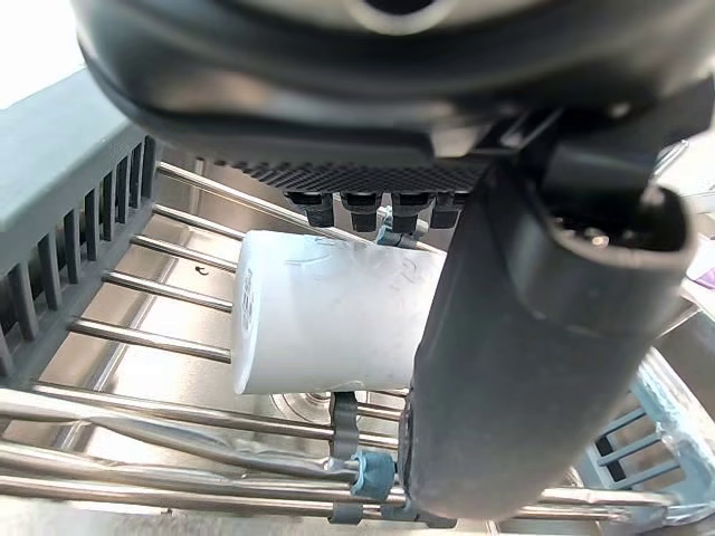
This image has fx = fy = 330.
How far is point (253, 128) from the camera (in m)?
0.049
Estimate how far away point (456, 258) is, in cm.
5.8
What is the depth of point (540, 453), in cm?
6.5
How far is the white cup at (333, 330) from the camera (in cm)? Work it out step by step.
Physical span ≈ 6.4 cm
Endpoints: (328, 390), (342, 240)
Apparent span = √((342 − 328)² + (390 − 240)²) = 151 px
Distance = focal length × physical span / apparent span = 330 × 6.4 / 151 = 14.0 cm
